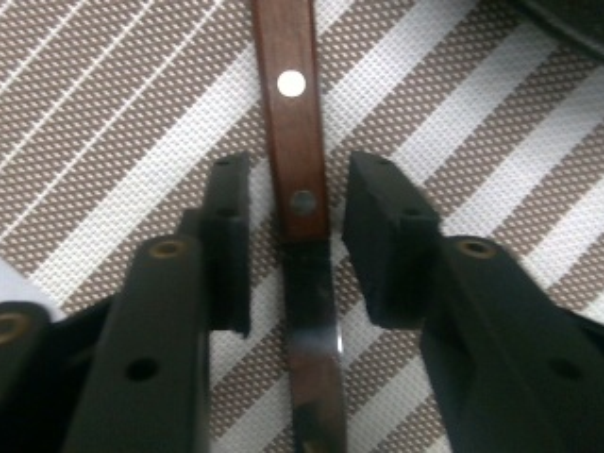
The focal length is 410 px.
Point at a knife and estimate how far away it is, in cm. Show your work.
Location: (289, 172)
Edge pixels: (279, 228), (330, 223)
Apparent size = √((330 - 279)² + (228 - 223)²) = 51 px
Actual size ≈ 1.2 cm
Distance = focal length × actual size / apparent size = 410 × 1.2 / 51 = 9.6 cm
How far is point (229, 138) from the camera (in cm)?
10.5
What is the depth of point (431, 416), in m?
0.115
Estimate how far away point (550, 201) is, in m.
0.109
